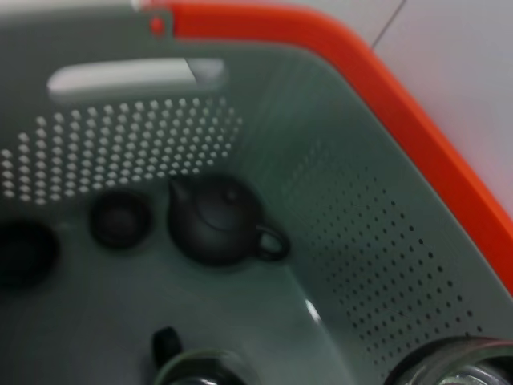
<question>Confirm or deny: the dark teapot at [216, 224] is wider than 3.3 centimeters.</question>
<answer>Yes</answer>
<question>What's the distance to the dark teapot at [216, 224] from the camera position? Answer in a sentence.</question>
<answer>Relative to the camera, the dark teapot at [216, 224] sits at a depth of 37.2 centimeters.</answer>
